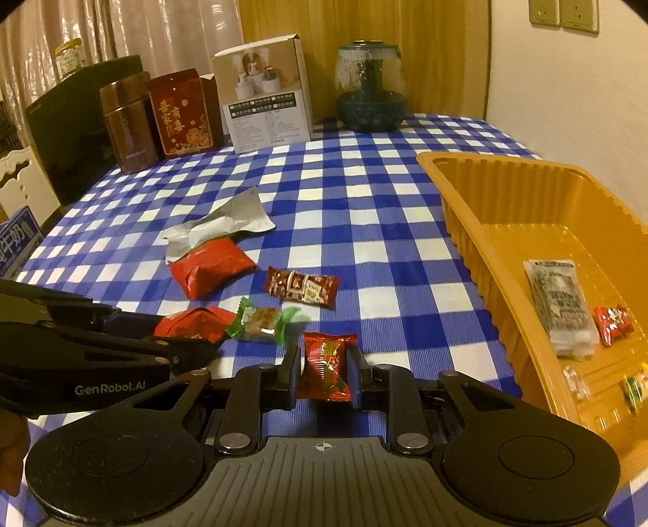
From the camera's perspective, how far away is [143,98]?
41.5 centimetres

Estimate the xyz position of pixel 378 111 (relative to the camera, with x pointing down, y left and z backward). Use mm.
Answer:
(-281, -92, -442)

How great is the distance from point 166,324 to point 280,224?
15.4 cm

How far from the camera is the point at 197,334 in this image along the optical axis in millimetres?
184

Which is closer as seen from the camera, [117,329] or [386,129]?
[117,329]

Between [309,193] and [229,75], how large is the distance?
0.845 ft

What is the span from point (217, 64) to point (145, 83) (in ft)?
0.508

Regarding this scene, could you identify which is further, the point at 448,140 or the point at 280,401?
the point at 448,140

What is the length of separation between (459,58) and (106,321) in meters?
0.707

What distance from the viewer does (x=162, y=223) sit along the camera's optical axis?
327 millimetres

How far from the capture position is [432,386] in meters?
0.084

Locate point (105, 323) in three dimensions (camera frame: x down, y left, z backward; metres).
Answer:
(0.027, 0.136, -0.153)

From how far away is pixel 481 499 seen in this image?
0.123ft

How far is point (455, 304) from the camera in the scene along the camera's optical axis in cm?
20.1

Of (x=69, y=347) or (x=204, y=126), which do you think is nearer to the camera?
(x=69, y=347)

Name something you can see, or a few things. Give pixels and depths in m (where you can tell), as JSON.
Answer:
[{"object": "tray", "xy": [486, 203], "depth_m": 0.251}, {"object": "wall", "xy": [567, 101]}, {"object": "glass jar", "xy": [371, 81]}]

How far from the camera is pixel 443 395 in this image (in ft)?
0.255

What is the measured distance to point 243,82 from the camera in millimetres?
384
